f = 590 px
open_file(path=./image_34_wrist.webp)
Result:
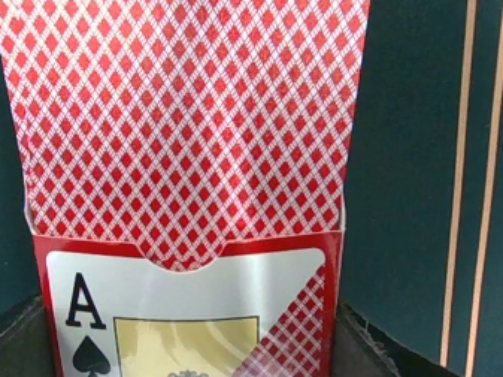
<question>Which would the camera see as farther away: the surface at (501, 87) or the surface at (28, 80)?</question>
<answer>the surface at (501, 87)</answer>
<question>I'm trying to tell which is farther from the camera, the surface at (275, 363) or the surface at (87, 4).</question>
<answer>the surface at (275, 363)</answer>
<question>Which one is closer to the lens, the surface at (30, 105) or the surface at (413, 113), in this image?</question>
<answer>the surface at (30, 105)</answer>
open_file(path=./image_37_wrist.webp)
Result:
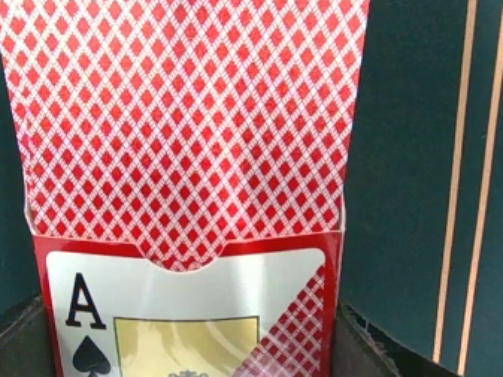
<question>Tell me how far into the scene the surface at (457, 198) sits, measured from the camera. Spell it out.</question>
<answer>fourteen centimetres</answer>
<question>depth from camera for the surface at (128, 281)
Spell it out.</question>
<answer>twelve centimetres</answer>
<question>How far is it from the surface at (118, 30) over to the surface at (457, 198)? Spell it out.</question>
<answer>nine centimetres</answer>
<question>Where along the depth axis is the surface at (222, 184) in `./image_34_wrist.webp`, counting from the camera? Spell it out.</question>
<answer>twelve centimetres</answer>
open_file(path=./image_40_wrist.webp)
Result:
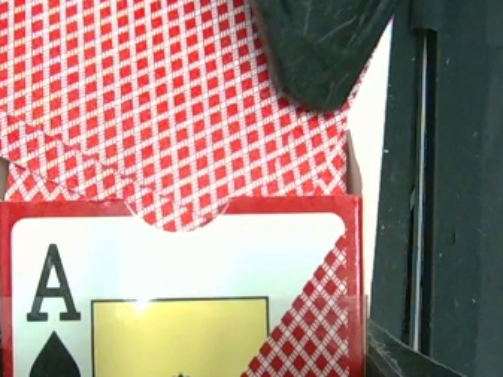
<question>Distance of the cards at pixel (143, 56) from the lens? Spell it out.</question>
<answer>eleven centimetres</answer>
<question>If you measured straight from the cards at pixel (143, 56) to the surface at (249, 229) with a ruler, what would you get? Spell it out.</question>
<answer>four centimetres</answer>
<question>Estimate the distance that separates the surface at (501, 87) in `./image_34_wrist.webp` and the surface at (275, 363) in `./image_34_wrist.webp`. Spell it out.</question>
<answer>eight centimetres</answer>
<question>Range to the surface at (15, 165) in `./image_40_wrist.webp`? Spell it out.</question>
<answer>eleven centimetres</answer>
